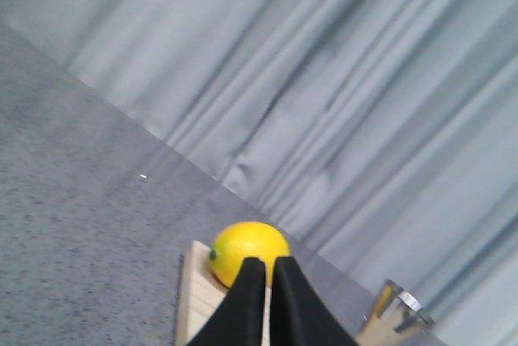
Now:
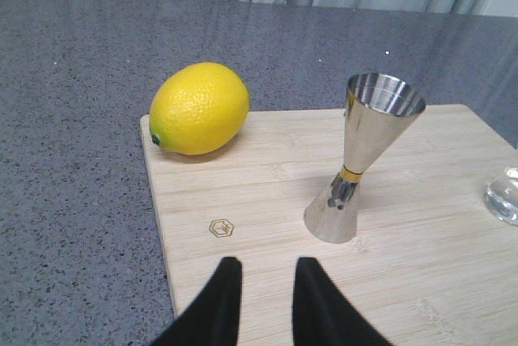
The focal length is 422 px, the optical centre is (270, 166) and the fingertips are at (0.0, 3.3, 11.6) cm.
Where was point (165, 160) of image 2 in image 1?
[203, 277]
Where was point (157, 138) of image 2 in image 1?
[216, 254]
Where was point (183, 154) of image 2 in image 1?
[217, 281]
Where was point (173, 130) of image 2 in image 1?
[232, 253]
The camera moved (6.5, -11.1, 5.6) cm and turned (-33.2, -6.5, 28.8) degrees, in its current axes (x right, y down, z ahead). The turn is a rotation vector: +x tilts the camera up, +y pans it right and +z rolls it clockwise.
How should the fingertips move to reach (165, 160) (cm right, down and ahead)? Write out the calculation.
Match in image 1: (203, 277)
Lens distortion: small
Without the rotation = (203, 277) rotated by (33.2, 6.5, -28.8) degrees = (250, 42)
Shift in y = 42 − 160 = -118 px
Pixels from centre = 42 − 166 = -124 px
Depth = (focal length × move down − pixels from centre × move ahead) / shift = (422 × (-11.1) − (-124) × 5.6) / (-118) = (-4684.2 − (-694.4)) / (-118) = -3989.8 / (-118) = 33.8 cm
Right of the camera = (x − centre x) × depth / focal length = (165 − 270) × 33.8 / 422 = -8.4 cm
Down from the camera = (y − centre y) × depth / focal length = (160 − 166) × 33.8 / 422 = -0.5 cm
From the fingertips = (right, down, depth) − fingertips = (-8.4, -0.5, 33.8) − (0.0, 3.3, 11.6) = (-8.4, -3.8, 22.2) cm
Is that point where the fingertips would close? no
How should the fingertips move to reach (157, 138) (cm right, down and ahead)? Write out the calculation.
Match in image 1: (216, 254)
Lens distortion: small
Without the rotation = (216, 254) rotated by (33.2, 6.5, -28.8) degrees = (250, 15)
Shift in y = 15 − 138 = -123 px
Pixels from centre = 15 − 166 = -151 px
Depth = (focal length × move down − pixels from centre × move ahead) / shift = (422 × (-11.1) − (-151) × 5.6) / (-123) = (-4684.2 − (-845.6)) / (-123) = -3838.6 / (-123) = 31.2 cm
Right of the camera = (x − centre x) × depth / focal length = (157 − 270) × 31.2 / 422 = -8.4 cm
Down from the camera = (y − centre y) × depth / focal length = (138 − 166) × 31.2 / 422 = -2.1 cm
From the fingertips = (right, down, depth) − fingertips = (-8.4, -2.1, 31.2) − (0.0, 3.3, 11.6) = (-8.4, -5.4, 19.6) cm
Is that point where the fingertips would close? no
